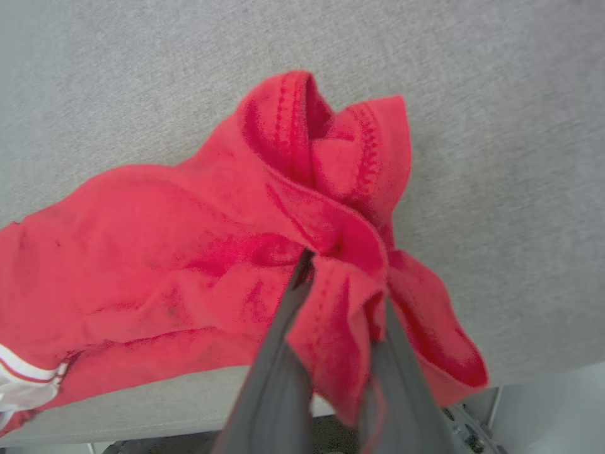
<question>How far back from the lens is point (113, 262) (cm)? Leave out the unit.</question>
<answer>18.6</answer>
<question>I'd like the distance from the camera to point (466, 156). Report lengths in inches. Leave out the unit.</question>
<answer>5.6</answer>
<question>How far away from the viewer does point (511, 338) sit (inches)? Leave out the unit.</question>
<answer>5.5</answer>
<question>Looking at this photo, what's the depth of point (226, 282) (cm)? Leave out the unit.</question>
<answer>15.1</answer>
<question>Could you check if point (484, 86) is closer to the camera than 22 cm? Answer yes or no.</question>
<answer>yes</answer>
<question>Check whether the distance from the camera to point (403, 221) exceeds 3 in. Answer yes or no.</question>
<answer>yes</answer>
